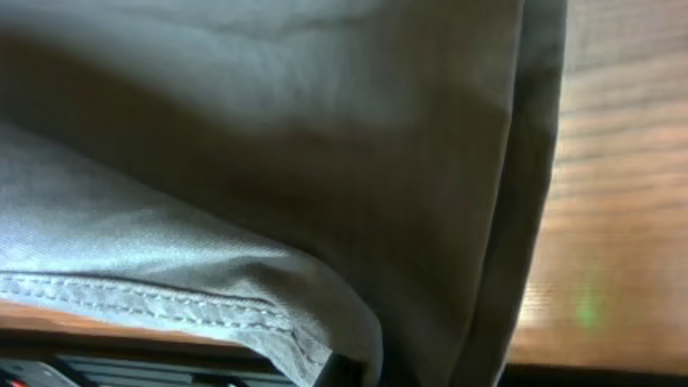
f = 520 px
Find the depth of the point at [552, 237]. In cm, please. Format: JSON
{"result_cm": 21.4}
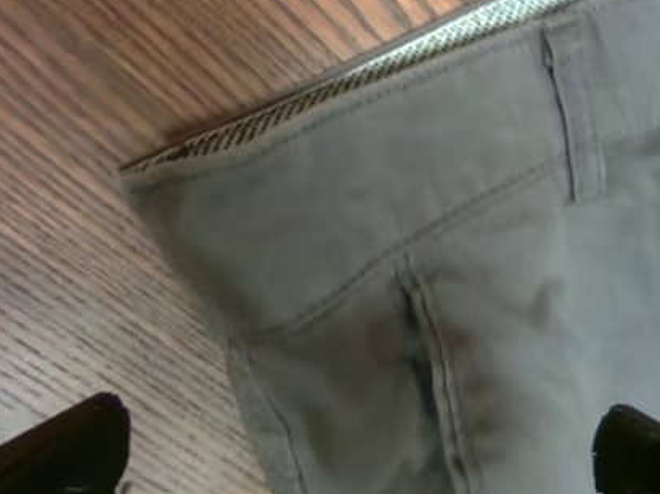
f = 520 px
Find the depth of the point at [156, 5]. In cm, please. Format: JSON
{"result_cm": 12.7}
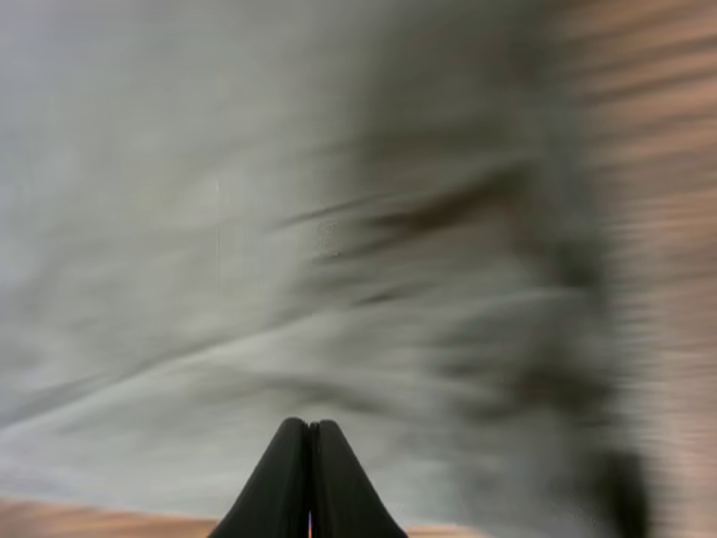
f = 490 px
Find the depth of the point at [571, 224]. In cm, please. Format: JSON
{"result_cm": 12.7}
